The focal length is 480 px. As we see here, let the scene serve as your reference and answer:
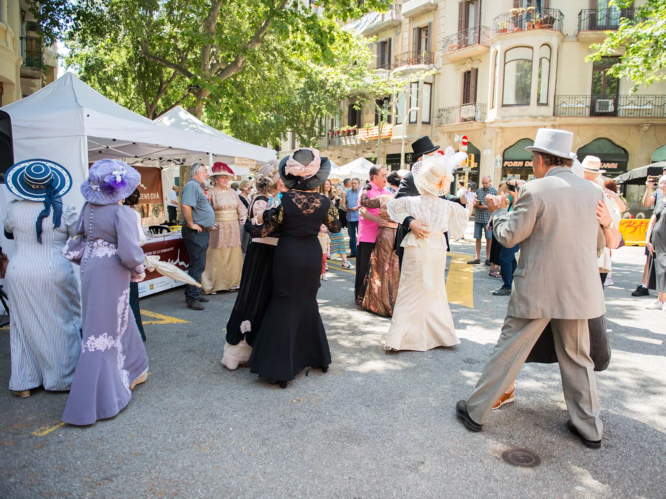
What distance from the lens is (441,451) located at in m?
3.01

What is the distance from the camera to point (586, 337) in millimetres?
3023

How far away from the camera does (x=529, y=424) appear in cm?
338

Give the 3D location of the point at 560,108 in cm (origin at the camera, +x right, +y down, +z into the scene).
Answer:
(1111, -688, 2349)

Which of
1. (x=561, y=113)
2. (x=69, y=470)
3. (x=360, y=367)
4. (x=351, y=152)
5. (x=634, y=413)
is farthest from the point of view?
(x=351, y=152)

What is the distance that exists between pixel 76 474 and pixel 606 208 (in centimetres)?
357

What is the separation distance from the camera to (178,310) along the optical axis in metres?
6.57

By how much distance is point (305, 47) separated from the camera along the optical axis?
46.5 feet

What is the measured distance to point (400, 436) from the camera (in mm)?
3193

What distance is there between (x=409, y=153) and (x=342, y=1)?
18.7 meters

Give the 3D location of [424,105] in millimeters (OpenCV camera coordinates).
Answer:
(5545, -8770, 29284)

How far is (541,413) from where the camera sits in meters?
3.55

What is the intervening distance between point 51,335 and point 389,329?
2.97m

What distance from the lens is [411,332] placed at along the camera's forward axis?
483cm

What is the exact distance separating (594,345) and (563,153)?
125cm

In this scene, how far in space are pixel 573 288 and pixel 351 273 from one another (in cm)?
668

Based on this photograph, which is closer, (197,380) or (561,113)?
(197,380)

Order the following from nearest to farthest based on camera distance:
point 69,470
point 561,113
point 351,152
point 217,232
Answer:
point 69,470, point 217,232, point 561,113, point 351,152

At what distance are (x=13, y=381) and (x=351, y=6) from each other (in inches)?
470

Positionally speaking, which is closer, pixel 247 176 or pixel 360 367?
pixel 360 367

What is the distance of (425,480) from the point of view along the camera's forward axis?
273 cm

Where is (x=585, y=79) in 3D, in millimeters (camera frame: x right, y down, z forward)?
(12200, -8234, 23279)
